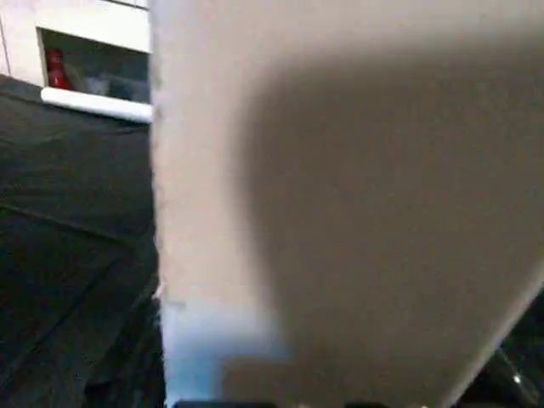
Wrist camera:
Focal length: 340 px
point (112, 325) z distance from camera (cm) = 23.3
